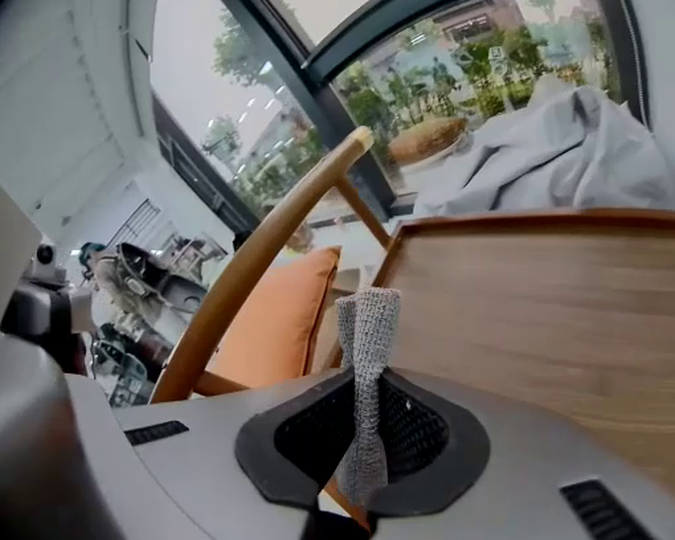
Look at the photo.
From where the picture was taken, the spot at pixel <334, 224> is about 120 cm away.
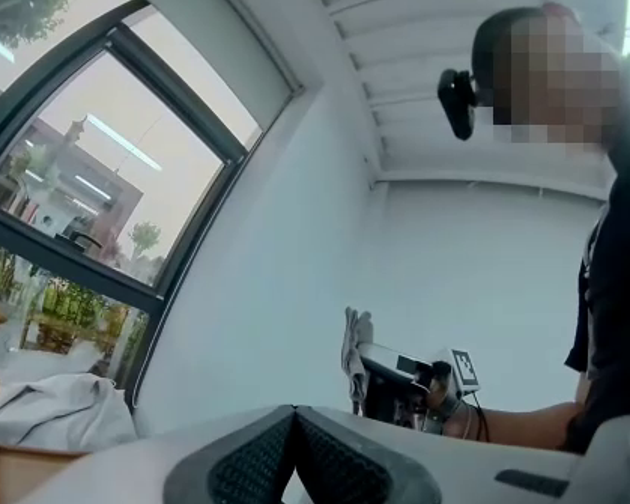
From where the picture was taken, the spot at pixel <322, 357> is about 138 cm away.
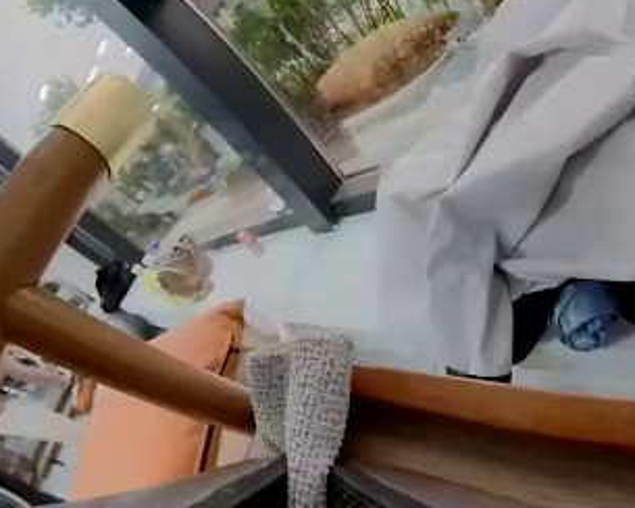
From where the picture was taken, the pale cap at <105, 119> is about 9 cm away.
